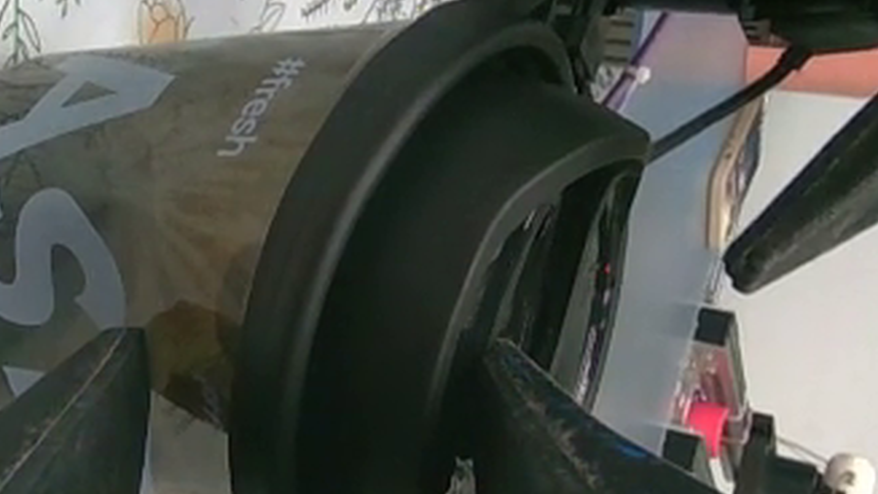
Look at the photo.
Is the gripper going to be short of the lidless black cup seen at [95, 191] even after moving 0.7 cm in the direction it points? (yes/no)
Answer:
Yes.
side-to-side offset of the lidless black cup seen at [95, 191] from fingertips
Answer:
2.9 cm to the left.
